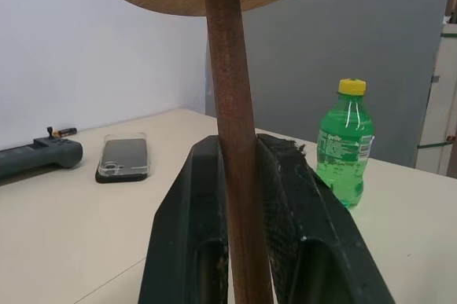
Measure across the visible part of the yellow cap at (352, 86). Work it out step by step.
Real span ≈ 2.9 cm
Endpoints: (339, 85), (365, 88)
Span in the image = √((365 − 339)² + (88 − 85)²) = 26 px
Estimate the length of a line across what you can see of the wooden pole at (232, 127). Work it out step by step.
Real span ≈ 1.1 cm
Endpoints: (219, 129), (253, 126)
Span in the image = √((253 − 219)² + (129 − 126)²) = 34 px
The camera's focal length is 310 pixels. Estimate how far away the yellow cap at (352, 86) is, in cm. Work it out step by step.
Distance from the camera = focal length × real span / span in the image = 310 × 2.9 / 26 = 34.6 cm
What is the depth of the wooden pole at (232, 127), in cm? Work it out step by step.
Distance from the camera = focal length × real span / span in the image = 310 × 1.1 / 34 = 10.0 cm
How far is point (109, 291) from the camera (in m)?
0.260
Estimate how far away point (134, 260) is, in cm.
29.7
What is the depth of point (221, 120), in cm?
9.7
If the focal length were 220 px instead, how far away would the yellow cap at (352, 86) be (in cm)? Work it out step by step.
Distance from the camera = focal length × real span / span in the image = 220 × 2.9 / 26 = 24.5 cm
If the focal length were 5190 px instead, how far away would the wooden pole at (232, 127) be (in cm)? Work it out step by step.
Distance from the camera = focal length × real span / span in the image = 5190 × 1.1 / 34 = 167.9 cm
